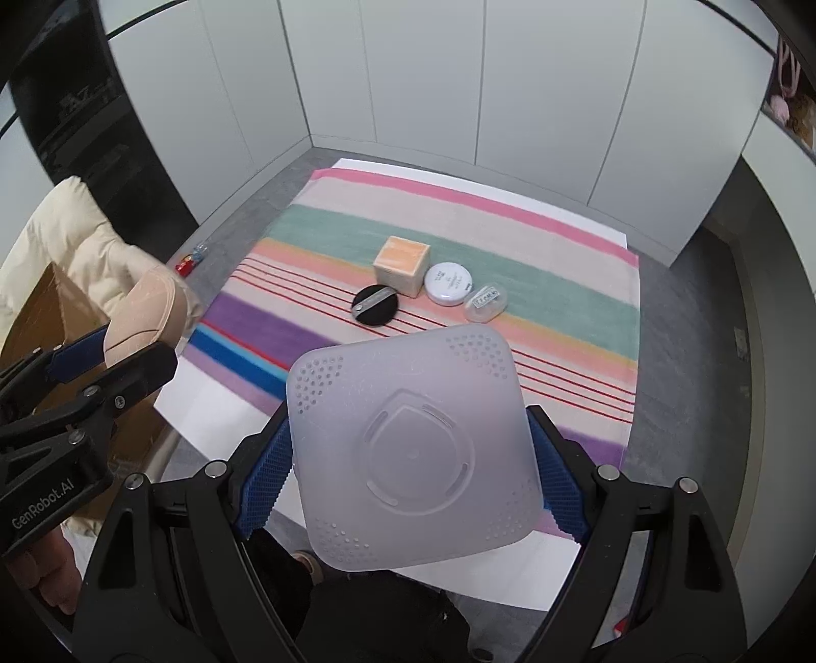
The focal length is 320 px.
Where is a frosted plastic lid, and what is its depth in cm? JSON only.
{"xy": [449, 281], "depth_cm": 36.6}
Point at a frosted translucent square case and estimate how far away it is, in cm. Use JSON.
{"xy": [412, 442], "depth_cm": 9.5}
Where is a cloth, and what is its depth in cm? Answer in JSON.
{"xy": [570, 321], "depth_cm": 35.1}
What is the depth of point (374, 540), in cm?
8.5
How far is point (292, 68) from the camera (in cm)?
103.5
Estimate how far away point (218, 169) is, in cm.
102.9
